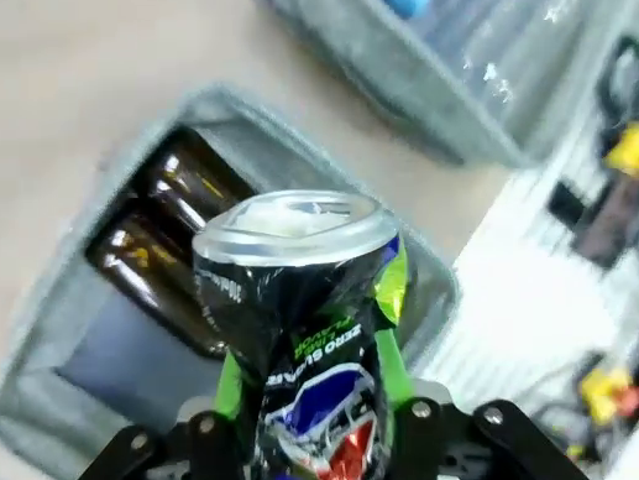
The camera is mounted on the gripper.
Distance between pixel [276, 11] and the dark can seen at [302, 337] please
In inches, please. Just about 10.8 inches.
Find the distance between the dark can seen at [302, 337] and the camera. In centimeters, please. Roughly 10.7 centimeters.
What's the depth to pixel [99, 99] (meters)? Roughly 0.283 meters from the viewpoint.
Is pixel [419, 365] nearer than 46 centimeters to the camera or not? yes
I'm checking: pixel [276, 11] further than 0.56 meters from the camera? no
